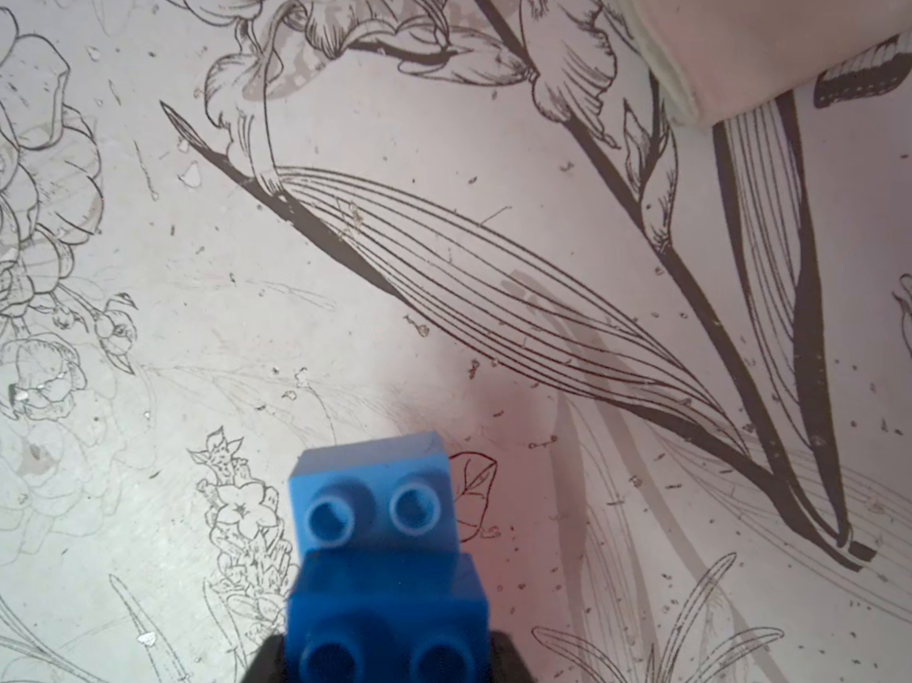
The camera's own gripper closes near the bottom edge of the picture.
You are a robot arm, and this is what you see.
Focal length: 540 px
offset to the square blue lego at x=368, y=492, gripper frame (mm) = left: 4; up: 21; forward: 18
